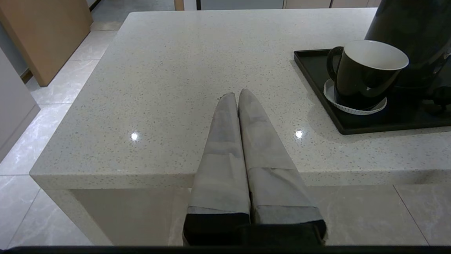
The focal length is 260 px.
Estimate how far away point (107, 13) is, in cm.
265.9
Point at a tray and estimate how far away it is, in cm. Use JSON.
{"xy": [409, 113], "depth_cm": 42.2}
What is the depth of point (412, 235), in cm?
97.8
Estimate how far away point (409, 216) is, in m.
1.026
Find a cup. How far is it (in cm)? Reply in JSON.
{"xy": [373, 61], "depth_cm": 38.6}
